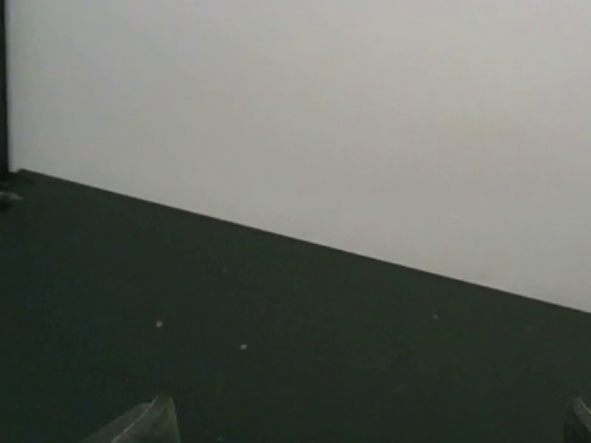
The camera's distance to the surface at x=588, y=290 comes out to 31.8 in.
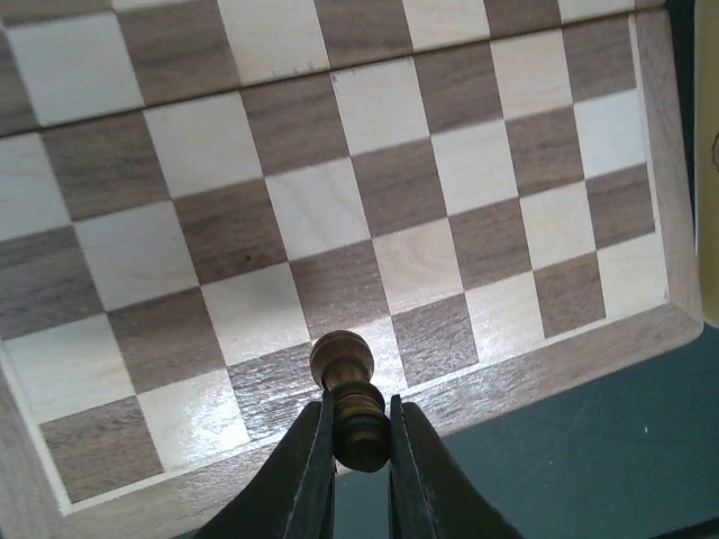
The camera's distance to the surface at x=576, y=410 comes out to 8.6 in.
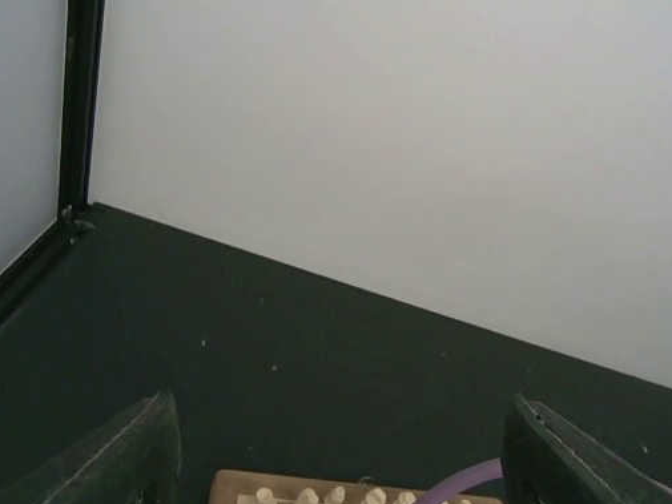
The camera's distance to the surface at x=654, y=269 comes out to 29.3 in.
